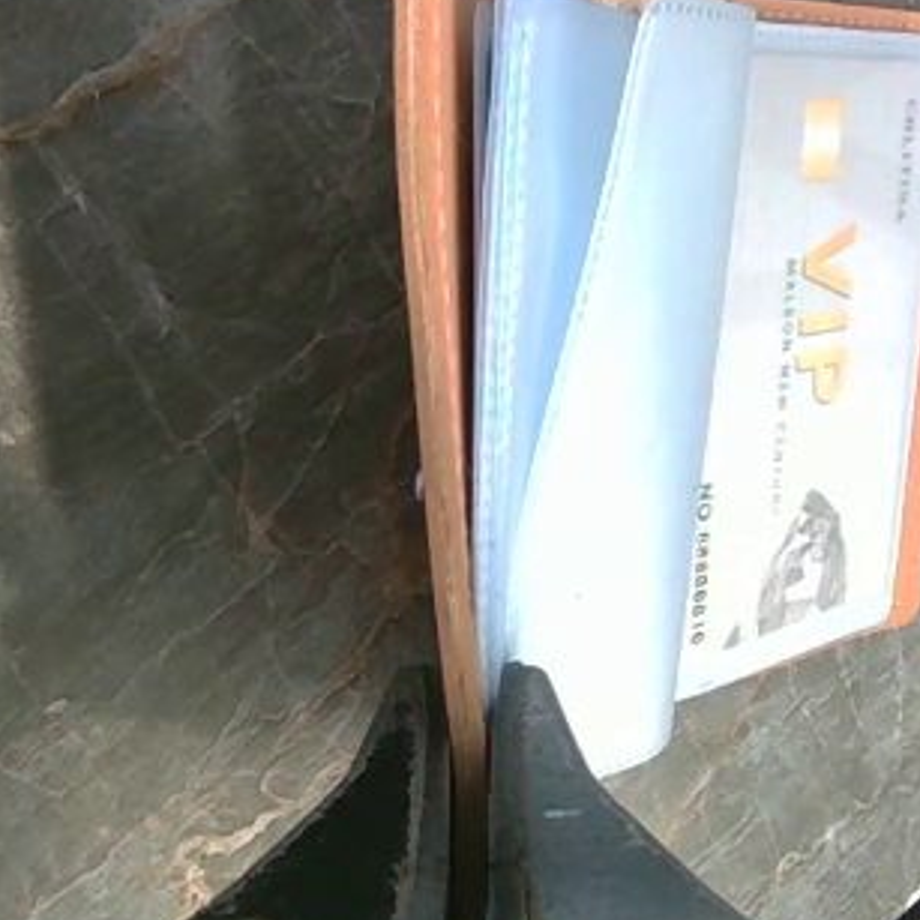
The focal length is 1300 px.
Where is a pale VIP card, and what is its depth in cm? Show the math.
Position in the image: (837, 184)
Endpoints: (784, 661), (847, 56)
Apparent size = sqrt((847 - 784)^2 + (661 - 56)^2) = 608 px
Real size ≈ 9.3 cm
Depth = focal length * real size / apparent size = 1300 * 9.3 / 608 = 19.9 cm
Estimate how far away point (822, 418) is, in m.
0.201
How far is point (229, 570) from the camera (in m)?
0.156
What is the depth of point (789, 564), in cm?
20.5
